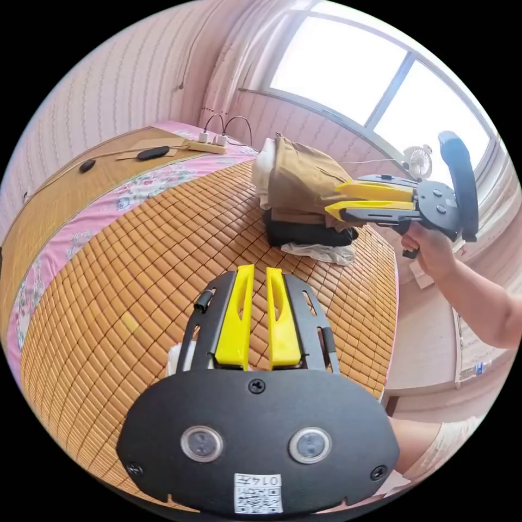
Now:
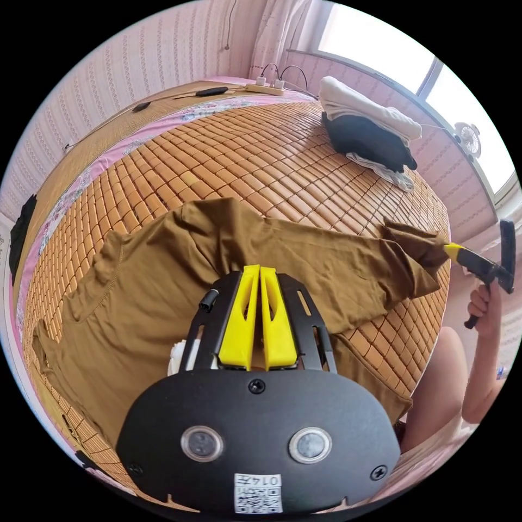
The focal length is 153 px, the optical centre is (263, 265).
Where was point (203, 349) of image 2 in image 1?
on the gripper
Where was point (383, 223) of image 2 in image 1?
hidden
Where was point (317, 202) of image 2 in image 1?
hidden
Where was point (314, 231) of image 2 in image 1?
hidden
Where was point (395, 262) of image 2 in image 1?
hidden
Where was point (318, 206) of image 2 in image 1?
hidden
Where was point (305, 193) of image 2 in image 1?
hidden
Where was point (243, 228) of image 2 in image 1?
hidden
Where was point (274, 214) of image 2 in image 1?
hidden
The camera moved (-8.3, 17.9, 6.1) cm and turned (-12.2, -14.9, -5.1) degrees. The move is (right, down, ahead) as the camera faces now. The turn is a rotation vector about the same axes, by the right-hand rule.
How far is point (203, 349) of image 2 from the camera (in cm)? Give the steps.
Same point in image 1: it moves with the camera, so can't triangulate
Depth ≈ 6.1 cm
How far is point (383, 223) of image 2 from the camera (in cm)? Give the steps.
Same point in image 1: hidden, so can't triangulate
Depth ≈ 23.5 cm
